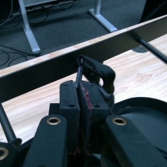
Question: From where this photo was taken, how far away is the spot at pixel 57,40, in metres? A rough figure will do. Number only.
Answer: 1.5

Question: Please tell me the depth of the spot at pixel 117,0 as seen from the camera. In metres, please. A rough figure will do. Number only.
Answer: 2.1

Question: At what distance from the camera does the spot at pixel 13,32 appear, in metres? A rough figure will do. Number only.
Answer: 1.6

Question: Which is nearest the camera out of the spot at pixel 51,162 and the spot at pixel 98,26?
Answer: spot at pixel 51,162

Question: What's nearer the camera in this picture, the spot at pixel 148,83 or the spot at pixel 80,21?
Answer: spot at pixel 148,83

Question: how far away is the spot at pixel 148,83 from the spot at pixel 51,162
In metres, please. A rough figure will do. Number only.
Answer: 0.4

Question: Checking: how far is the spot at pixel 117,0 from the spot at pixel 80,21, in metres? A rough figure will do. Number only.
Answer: 0.6

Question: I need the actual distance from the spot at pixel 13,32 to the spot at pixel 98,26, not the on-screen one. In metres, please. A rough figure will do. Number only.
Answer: 0.8

